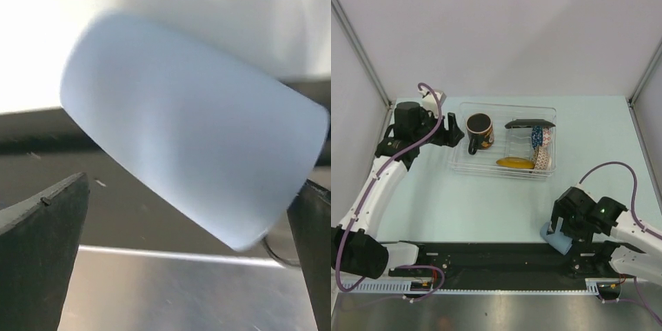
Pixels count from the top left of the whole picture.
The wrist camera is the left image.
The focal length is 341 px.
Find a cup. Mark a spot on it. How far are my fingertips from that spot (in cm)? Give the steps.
Where the fingertips would meet: pixel (186, 180), depth ≈ 14.9 cm
Cup: pixel (185, 162), depth ≈ 13.0 cm
Forward = object depth - fingertip depth = 13.0 - 14.9 = -1.9 cm
Right of the fingertips ≈ 0.0 cm
Down from the fingertips ≈ -0.9 cm
Straight-line distance = sqrt(forward^2 + right^2 + down^2) = sqrt((-1.9)^2 + 0.0^2 + (-0.9)^2) = 2.1 cm
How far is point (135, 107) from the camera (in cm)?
13.0
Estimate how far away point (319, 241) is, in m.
0.112
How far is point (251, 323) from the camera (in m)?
0.347
